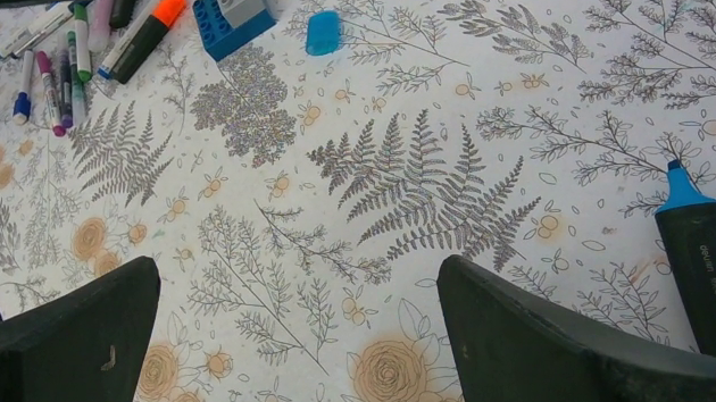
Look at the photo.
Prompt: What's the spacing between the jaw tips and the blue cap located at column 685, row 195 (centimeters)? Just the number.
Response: 20.9

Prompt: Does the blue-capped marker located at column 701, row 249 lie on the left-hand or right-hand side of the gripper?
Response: right

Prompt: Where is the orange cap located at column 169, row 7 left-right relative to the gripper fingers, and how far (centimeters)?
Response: left: 12.9

